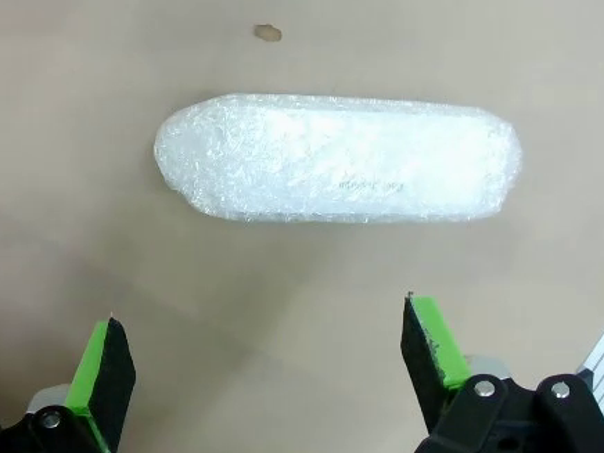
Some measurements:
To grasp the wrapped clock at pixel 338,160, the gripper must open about 5.6cm.
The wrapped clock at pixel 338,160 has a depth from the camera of 21.4cm.
